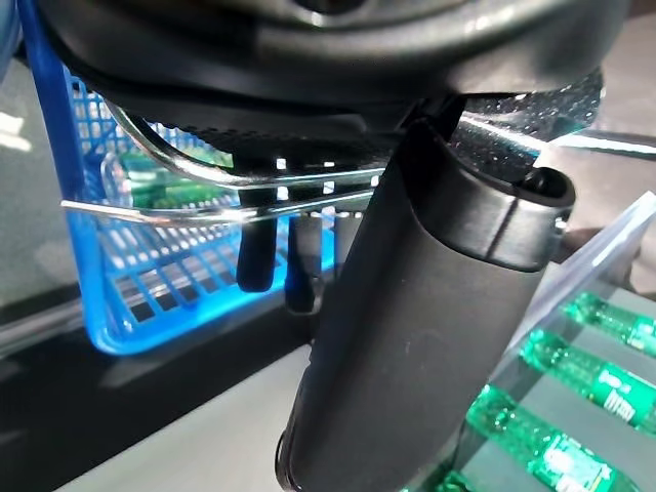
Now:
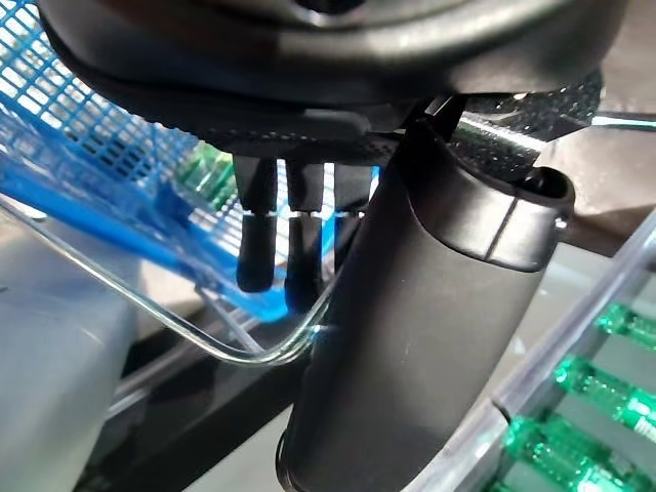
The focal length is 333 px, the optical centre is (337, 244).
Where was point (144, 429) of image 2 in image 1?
[48, 373]
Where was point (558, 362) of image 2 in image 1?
[524, 335]
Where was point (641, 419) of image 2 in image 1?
[611, 393]
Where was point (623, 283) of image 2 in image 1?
[592, 271]
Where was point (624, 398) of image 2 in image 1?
[595, 370]
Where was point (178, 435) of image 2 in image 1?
[91, 390]
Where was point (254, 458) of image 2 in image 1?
[181, 439]
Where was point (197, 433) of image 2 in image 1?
[115, 393]
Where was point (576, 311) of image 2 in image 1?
[547, 288]
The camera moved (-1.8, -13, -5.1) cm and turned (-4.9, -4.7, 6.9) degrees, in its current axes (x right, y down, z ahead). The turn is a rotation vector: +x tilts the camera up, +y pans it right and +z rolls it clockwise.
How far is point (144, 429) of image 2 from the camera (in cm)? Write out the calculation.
Same point in image 1: (48, 373)
Lens distortion: small
Without the rotation = (48, 373) rotated by (4.9, 4.7, -6.9) degrees = (115, 363)
Parallax in y = 363 - 429 = -66 px
Pixels from centre = 363 - 244 = 119 px
Depth = (focal length × move down - pixels from centre × move ahead) / parallax = (333 × (-13) - 119 × (-5.1)) / (-66) = (-4329 - (-606.9)) / (-66) = -3722.1 / (-66) = 56.4 cm
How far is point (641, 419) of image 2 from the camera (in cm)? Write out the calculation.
Same point in image 1: (611, 393)
Lens distortion: small
Without the rotation = (611, 393) rotated by (4.9, 4.7, -6.9) degrees = (666, 333)
Parallax in y = 333 - 419 = -86 px
Pixels from centre = 333 - 244 = 89 px
Depth = (focal length × move down - pixels from centre × move ahead) / parallax = (333 × (-13) - 89 × (-5.1)) / (-86) = (-4329 - (-453.9)) / (-86) = -3875.1 / (-86) = 45.1 cm
